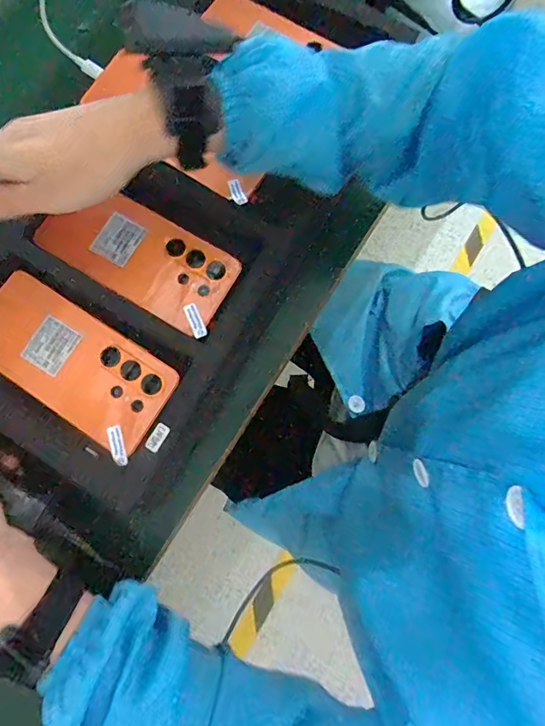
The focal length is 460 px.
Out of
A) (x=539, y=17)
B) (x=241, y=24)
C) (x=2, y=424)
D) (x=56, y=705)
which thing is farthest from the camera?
(x=241, y=24)

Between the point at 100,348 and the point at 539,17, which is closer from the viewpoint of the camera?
the point at 539,17

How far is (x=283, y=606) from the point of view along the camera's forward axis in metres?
1.062

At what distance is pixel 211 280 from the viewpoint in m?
0.376

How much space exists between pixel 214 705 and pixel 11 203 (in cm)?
35.0

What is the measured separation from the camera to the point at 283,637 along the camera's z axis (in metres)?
1.044

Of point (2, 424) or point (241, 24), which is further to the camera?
point (241, 24)

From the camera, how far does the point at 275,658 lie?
1.023 m

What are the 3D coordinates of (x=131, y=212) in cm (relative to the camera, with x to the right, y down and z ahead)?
(-12.3, -13.1, 37.6)

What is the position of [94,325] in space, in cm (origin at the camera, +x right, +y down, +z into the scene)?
(-14.7, -3.2, 36.4)

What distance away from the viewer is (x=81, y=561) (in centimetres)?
34.4

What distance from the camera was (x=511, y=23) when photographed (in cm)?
26.7

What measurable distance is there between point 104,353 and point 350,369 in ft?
0.991

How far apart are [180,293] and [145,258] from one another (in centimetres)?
4.3

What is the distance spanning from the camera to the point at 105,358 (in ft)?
1.186

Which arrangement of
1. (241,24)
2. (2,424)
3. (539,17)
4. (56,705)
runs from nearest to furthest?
1. (539,17)
2. (56,705)
3. (2,424)
4. (241,24)

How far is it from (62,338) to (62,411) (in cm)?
5.8

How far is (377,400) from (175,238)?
0.992ft

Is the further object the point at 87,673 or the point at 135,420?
the point at 135,420

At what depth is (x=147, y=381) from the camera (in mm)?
362

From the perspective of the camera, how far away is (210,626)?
1.035m

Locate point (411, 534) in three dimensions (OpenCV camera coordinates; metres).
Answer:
(0.095, 0.117, 0.354)

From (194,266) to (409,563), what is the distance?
0.881ft
